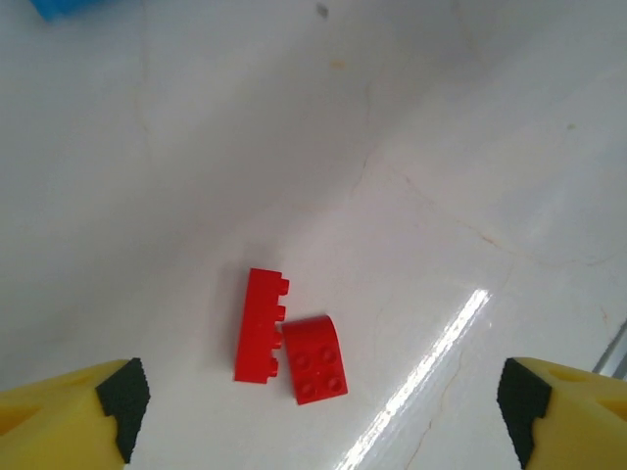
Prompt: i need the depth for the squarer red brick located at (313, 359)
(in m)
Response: Roughly 0.23 metres.

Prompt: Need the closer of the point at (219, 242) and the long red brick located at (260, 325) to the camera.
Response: The long red brick located at (260, 325).

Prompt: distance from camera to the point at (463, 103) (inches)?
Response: Roughly 12 inches.

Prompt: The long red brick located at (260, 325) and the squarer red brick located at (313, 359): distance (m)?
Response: Roughly 0.04 metres.

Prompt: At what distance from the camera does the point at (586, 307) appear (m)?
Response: Roughly 0.29 metres.

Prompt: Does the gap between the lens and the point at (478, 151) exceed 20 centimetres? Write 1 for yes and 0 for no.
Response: 1

